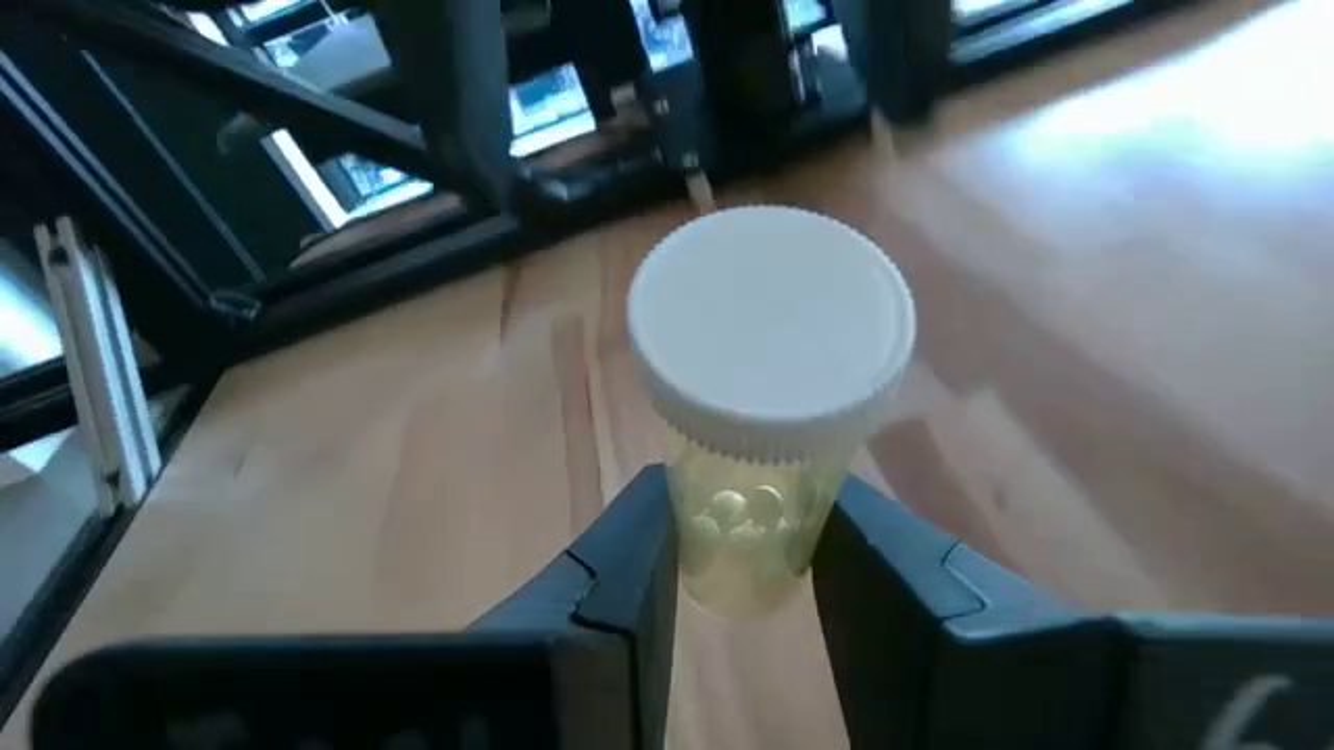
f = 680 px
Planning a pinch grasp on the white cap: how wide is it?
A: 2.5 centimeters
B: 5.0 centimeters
A
